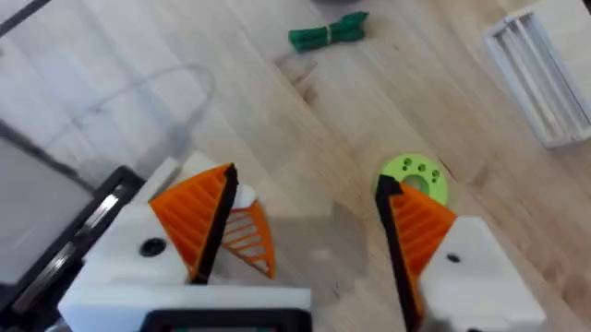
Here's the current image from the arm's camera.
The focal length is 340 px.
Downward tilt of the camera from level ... 79 degrees
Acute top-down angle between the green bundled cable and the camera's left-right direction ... 16 degrees
